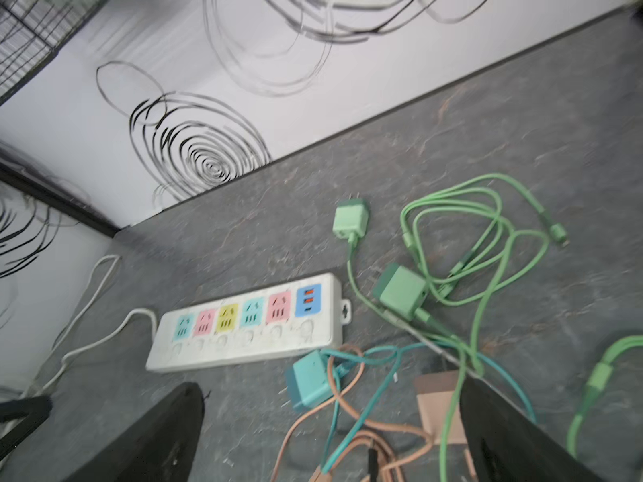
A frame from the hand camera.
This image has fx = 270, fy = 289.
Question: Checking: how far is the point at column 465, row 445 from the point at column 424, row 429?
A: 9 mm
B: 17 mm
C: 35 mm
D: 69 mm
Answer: C

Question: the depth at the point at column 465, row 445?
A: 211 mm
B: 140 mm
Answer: A

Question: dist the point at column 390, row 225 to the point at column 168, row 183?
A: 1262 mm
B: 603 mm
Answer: B

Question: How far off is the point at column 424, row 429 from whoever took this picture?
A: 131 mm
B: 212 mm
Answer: B

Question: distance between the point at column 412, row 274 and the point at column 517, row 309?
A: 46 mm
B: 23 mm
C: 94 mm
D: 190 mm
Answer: C

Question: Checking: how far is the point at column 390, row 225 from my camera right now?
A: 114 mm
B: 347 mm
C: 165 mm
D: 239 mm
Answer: B

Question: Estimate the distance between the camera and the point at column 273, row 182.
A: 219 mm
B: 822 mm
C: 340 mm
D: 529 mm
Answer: D

